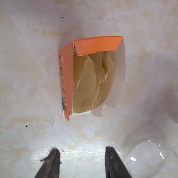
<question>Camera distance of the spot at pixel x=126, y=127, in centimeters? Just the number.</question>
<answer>28.7</answer>
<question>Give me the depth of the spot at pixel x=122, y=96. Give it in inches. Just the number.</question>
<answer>10.8</answer>
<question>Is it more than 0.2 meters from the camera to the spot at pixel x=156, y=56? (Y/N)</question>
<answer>Y</answer>
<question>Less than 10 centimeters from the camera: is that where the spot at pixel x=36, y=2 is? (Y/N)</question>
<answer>N</answer>
